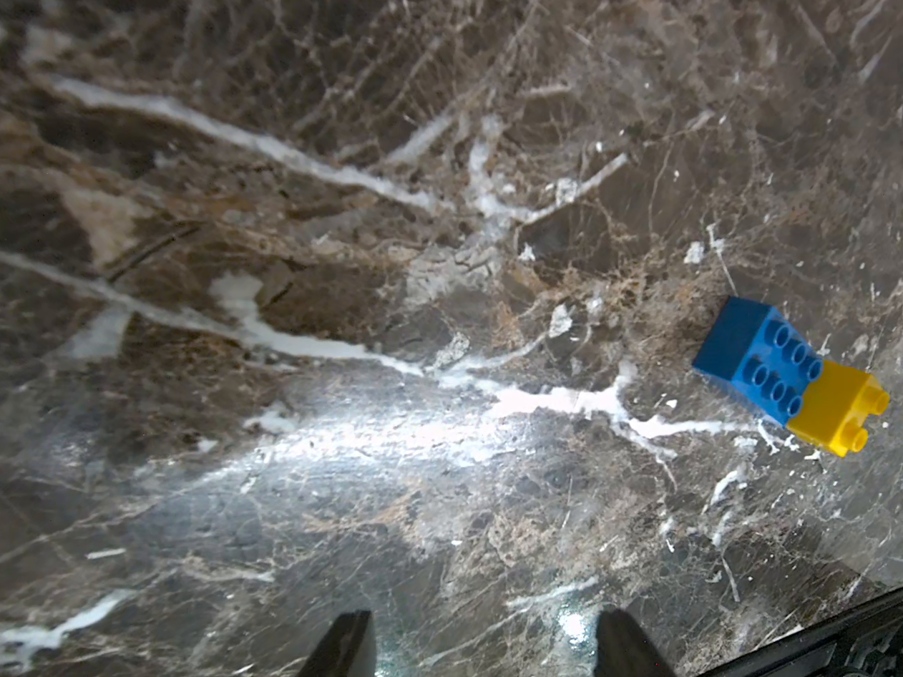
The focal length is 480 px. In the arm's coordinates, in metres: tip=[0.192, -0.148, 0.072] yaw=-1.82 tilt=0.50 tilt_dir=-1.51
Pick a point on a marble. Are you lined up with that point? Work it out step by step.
Marble: pixel (322, 230)
Where the gripper would land: (388, 474)
Offset right in the picture ≈ -0.012 m
Offset up in the picture ≈ 0.069 m
Picture right, in the arm's axes = (cos(yaw), sin(yaw)) = (cos(-1.82), sin(-1.82)) = (-0.247, -0.969)
Picture up, in the arm's axes = (-sin(yaw), cos(yaw)) = (0.969, -0.247)
Move = offset right × picture right + offset up × picture up = -0.012 × (-0.247, -0.969) + 0.069 × (0.969, -0.247) = (0.070, -0.005) m
Target = tip + move = (0.192, -0.148) + (0.070, -0.005) = (0.262, -0.153) m
Length of the move = √(0.070² + (-0.005)²) = 0.070 m
Lined up (within 0.02 m)? 0.070 ≥ 0.02, so no
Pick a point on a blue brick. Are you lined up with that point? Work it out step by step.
Blue brick: pixel (753, 353)
Where the gripper would land: (388, 474)
Offset right in the picture ≈ 0.142 m
Offset up in the picture ≈ 0.021 m
Picture right, in the arm's axes = (cos(yaw), sin(yaw)) = (cos(-1.82), sin(-1.82)) = (-0.247, -0.969)
Picture up, in the arm's axes = (-sin(yaw), cos(yaw)) = (0.969, -0.247)
Move = offset right × picture right + offset up × picture up = 0.142 × (-0.247, -0.969) + 0.021 × (0.969, -0.247) = (-0.015, -0.143) m
Target = tip + move = (0.192, -0.148) + (-0.015, -0.143) = (0.177, -0.291) m
Length of the move = √((-0.015)² + (-0.143)²) = 0.144 m
Lined up (within 0.02 m)? 0.144 ≥ 0.02, so no
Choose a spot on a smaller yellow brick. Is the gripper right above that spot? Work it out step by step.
Smaller yellow brick: pixel (838, 408)
Where the gripper would land: (388, 474)
Offset right in the picture ≈ 0.180 m
Offset up in the picture ≈ -0.003 m
Picture right, in the arm's axes = (cos(yaw), sin(yaw)) = (cos(-1.82), sin(-1.82)) = (-0.247, -0.969)
Picture up, in the arm's axes = (-sin(yaw), cos(yaw)) = (0.969, -0.247)
Move = offset right × picture right + offset up × picture up = 0.180 × (-0.247, -0.969) + (-0.003) × (0.969, -0.247) = (-0.047, -0.174) m
Target = tip + move = (0.192, -0.148) + (-0.047, -0.174) = (0.145, -0.322) m
Length of the move = √((-0.047)² + (-0.174)²) = 0.180 m
Lined up (within 0.02 m)? 0.180 ≥ 0.02, so no
